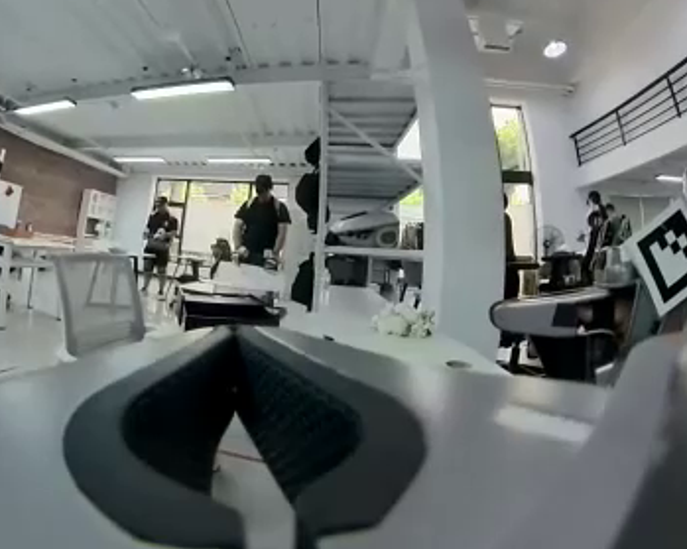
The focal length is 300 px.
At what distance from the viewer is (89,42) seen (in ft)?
5.195

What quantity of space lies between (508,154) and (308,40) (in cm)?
648.6

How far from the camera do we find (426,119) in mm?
1226

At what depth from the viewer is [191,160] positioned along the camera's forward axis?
4174 mm

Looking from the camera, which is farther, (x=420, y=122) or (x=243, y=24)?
(x=243, y=24)

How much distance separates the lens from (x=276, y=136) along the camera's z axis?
4.479 metres

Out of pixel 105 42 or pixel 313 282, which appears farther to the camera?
pixel 105 42

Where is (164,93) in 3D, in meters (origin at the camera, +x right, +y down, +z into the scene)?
(-1.752, -1.813, 2.238)

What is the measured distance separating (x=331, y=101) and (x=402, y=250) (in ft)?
3.144

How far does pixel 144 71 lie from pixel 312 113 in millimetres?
2381

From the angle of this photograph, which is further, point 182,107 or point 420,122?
point 182,107

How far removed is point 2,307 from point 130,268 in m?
1.866

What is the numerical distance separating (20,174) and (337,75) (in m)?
5.033

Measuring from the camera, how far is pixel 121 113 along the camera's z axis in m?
3.115

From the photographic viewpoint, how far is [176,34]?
1.538 metres

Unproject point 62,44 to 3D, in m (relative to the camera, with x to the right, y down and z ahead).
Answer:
(-2.756, -2.252, 1.458)

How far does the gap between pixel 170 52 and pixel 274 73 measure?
1.171 metres

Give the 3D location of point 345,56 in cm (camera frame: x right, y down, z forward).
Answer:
(16.6, -215.0, 254.0)

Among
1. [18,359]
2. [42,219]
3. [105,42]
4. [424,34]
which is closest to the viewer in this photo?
[424,34]

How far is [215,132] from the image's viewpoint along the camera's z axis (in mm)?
4135

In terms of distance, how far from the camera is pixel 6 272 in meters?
1.469

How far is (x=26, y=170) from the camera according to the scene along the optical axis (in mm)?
2702

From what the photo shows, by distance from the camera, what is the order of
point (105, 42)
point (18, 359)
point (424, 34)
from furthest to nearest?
1. point (105, 42)
2. point (18, 359)
3. point (424, 34)
